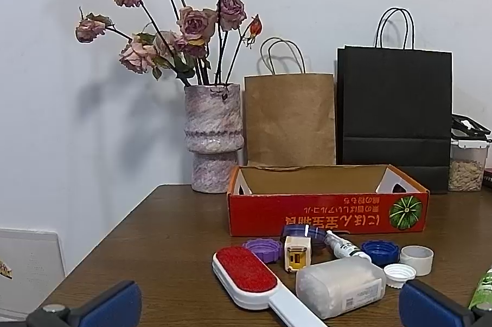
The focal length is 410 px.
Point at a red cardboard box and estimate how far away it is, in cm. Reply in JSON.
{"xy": [338, 197], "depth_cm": 61.7}
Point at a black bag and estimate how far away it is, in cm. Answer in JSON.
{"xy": [392, 95], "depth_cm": 83.0}
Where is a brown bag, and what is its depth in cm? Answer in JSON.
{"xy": [289, 109], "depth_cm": 88.9}
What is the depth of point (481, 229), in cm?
64.2
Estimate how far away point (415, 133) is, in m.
0.84
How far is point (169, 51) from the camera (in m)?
0.82
